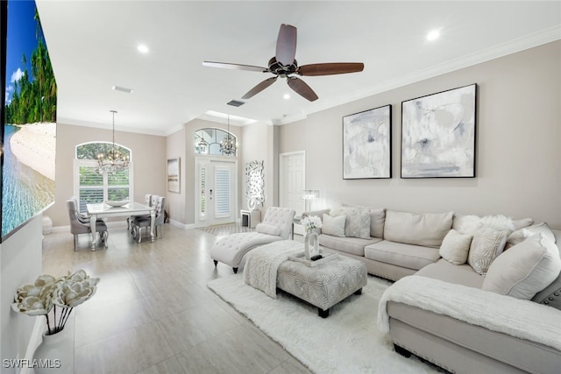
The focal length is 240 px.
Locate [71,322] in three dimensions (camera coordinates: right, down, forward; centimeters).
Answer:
(-196, 128, 221)

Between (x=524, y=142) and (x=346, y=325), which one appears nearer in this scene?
(x=346, y=325)

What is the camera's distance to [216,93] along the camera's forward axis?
14.2 feet

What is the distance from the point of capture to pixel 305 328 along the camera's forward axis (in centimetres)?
212

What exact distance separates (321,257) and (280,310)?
0.72m

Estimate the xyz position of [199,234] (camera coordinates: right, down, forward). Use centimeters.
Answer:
(-205, 119, 594)

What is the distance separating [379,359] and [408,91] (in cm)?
368

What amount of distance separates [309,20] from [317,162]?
9.98ft

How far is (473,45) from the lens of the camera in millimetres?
2887

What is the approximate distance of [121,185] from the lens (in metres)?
7.09

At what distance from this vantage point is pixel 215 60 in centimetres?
319

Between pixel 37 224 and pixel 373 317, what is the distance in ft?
10.5

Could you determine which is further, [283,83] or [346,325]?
[283,83]

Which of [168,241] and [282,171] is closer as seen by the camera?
[168,241]

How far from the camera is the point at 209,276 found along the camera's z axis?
10.8 ft

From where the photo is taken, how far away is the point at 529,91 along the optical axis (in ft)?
9.10

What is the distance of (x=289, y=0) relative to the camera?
7.02ft

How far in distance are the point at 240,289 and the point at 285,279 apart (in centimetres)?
67

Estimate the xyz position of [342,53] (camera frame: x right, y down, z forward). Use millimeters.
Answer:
(797, -1718, 3035)

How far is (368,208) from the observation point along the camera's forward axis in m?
4.05

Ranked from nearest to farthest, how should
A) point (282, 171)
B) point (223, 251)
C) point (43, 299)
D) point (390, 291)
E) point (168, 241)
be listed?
point (43, 299) → point (390, 291) → point (223, 251) → point (168, 241) → point (282, 171)

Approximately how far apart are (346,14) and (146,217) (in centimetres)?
541

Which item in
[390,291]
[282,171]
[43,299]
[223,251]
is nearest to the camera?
[43,299]
